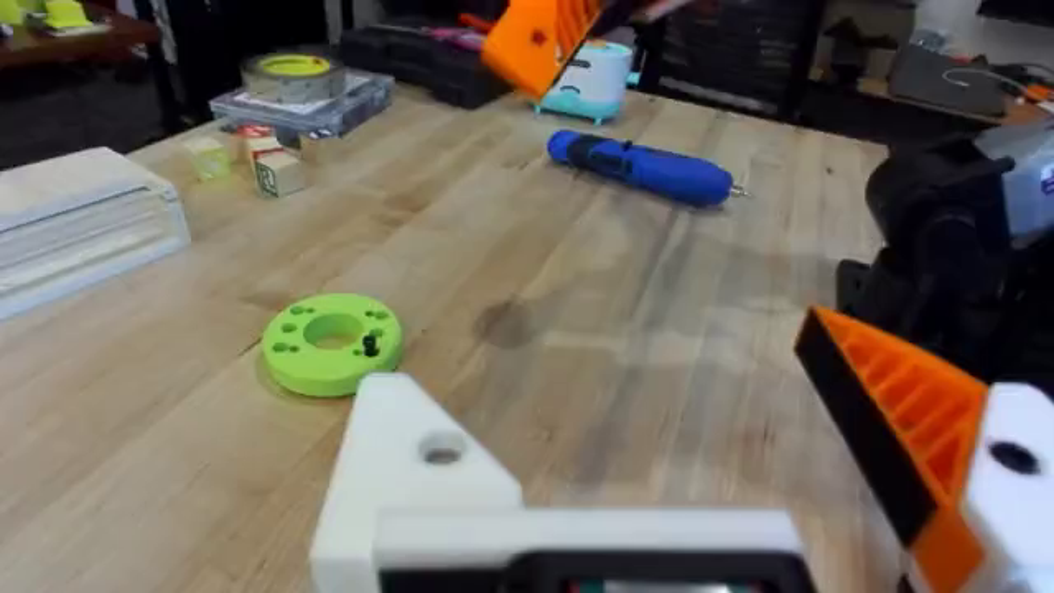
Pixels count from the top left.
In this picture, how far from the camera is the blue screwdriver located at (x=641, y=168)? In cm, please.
63.7 centimetres
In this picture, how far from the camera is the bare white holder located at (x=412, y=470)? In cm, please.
12.9 centimetres
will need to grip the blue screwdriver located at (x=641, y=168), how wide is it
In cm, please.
4.3 centimetres
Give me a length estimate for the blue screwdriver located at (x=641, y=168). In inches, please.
8.1 inches
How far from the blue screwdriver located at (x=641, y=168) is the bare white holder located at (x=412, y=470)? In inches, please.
22.0 inches
